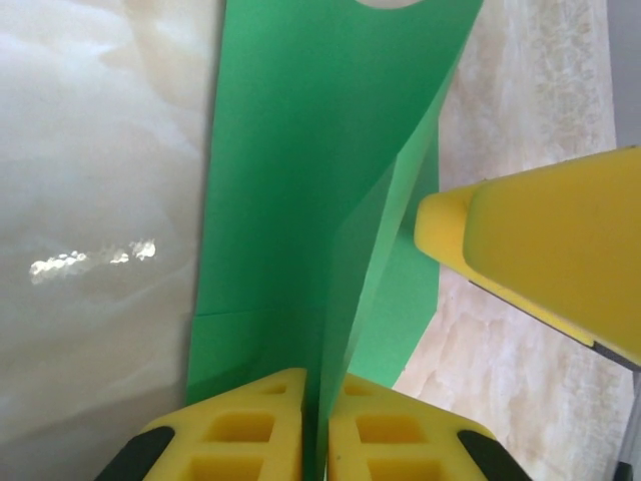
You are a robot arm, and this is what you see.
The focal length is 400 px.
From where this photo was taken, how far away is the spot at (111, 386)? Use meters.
0.072 m or so.
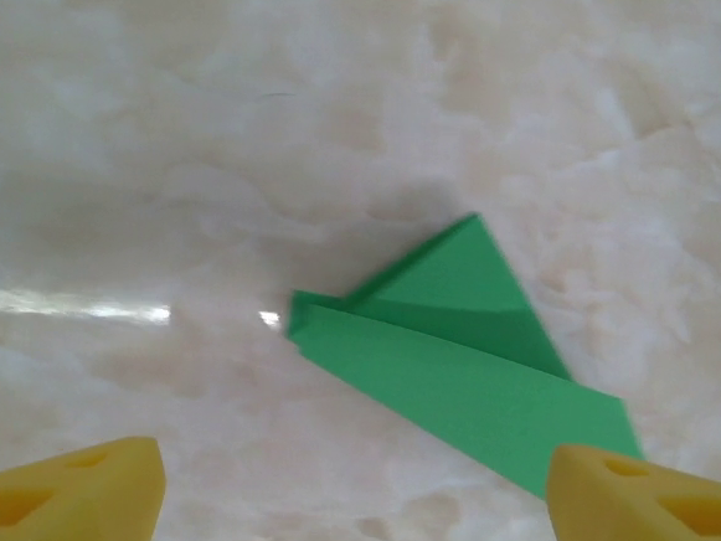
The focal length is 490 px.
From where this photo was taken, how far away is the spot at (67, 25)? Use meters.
0.146 m or so.
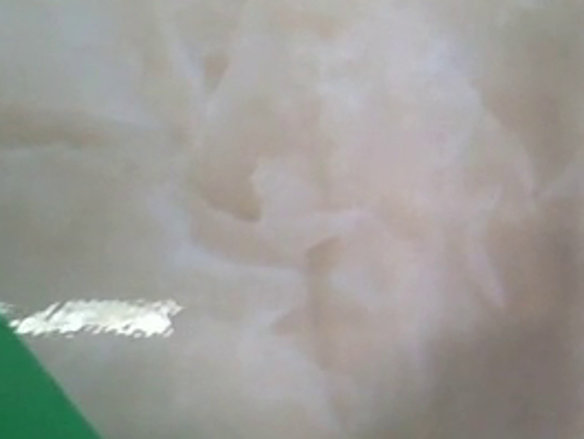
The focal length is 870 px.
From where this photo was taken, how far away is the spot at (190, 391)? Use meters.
0.127 m or so.
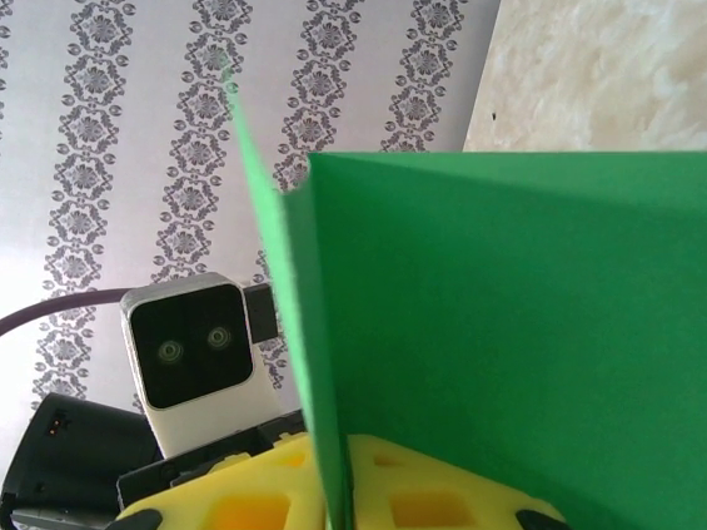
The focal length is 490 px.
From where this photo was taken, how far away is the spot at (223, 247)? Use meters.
0.641 m or so.
